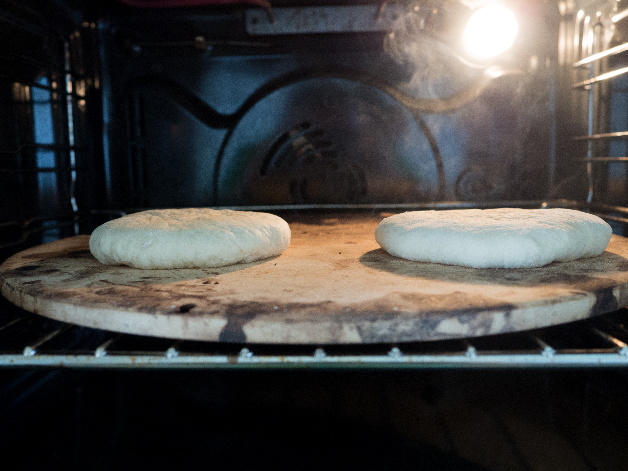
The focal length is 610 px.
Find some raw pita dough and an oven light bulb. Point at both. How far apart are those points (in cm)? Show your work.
Raw pita dough: pixel (493, 236), depth ≈ 33.7 cm
Oven light bulb: pixel (490, 31), depth ≈ 48.0 cm
Difference in the image plane ≈ 16.6 cm
Depth difference = 48.0 − 33.7 = 14.3 cm
Straight-line distance = √(difference in the image plane² + depth difference²) = √(16.6² + 14.3²) = 21.9 cm
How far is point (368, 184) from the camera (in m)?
0.537
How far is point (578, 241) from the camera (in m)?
0.346
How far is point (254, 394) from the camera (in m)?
0.367
